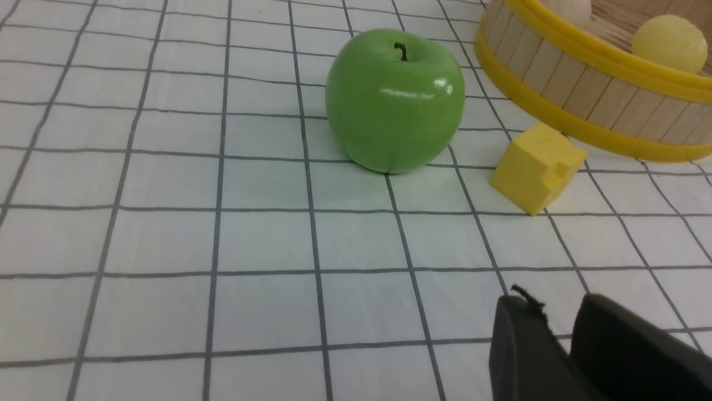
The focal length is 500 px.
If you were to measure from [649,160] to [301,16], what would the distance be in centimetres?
29.4

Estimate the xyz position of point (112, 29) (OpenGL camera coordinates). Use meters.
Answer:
(-0.174, 0.125, -0.356)

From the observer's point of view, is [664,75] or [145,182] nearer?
[145,182]

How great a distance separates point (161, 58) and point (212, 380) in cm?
23.4

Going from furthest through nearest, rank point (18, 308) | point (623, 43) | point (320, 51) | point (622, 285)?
point (623, 43)
point (320, 51)
point (622, 285)
point (18, 308)

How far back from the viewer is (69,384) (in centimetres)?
19.1

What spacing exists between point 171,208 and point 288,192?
0.202ft

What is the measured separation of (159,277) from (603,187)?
282mm

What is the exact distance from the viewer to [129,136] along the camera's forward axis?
0.944 ft

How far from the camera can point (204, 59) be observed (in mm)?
352

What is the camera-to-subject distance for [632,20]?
1.550 feet

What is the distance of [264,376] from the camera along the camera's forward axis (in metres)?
0.208

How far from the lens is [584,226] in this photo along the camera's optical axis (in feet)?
1.017

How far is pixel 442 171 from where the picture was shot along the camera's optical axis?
1.049ft

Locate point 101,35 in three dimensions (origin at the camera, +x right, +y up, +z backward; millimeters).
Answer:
(-178, 118, -349)

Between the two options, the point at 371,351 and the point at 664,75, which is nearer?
the point at 371,351

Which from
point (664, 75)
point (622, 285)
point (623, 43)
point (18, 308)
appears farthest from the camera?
point (623, 43)

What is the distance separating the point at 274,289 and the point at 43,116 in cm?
17.2

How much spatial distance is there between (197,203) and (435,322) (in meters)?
0.136

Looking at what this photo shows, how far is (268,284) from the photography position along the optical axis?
0.238m

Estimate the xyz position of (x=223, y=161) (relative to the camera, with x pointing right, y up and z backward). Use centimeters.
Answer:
(-7.7, 2.6, -28.8)

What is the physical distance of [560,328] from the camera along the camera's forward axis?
0.837ft

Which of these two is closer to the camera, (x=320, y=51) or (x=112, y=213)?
(x=112, y=213)
